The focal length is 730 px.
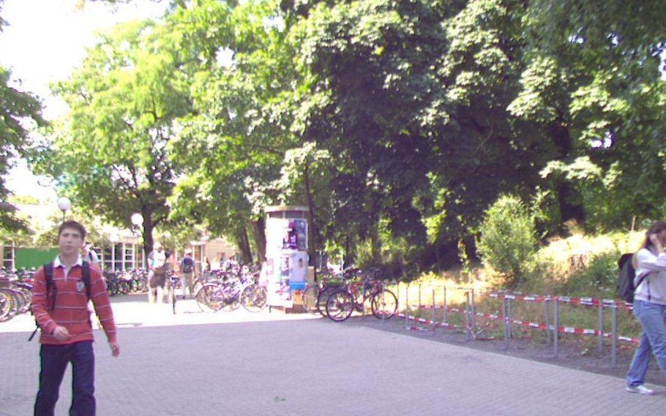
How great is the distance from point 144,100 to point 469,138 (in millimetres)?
16026

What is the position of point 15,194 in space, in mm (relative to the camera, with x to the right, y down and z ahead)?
(-19722, -844, 45132)

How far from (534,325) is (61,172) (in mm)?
36219

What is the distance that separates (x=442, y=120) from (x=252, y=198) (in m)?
6.21

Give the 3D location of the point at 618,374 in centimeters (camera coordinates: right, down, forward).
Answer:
(326, 186, 832)

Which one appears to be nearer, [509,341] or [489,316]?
[509,341]

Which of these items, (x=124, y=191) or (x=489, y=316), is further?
(x=124, y=191)

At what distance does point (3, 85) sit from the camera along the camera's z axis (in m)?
27.9

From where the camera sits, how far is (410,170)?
20309 mm

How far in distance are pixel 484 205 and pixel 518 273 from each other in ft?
12.2

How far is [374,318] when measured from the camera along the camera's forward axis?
52.8ft

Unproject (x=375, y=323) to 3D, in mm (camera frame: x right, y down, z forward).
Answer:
(884, 2334, 15054)

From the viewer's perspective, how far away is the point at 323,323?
15307mm

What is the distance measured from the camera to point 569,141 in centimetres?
1970

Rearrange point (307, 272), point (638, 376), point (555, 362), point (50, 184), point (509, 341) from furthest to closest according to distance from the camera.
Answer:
point (50, 184) → point (307, 272) → point (509, 341) → point (555, 362) → point (638, 376)

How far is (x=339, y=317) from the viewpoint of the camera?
52.9ft

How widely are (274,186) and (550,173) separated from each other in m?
7.62

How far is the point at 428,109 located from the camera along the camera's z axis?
16.8m

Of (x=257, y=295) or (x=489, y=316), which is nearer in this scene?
(x=489, y=316)

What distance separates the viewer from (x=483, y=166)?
20.3 meters

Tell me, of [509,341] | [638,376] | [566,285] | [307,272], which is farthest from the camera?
[307,272]

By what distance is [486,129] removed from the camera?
1978 centimetres

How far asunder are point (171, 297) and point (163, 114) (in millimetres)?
14464
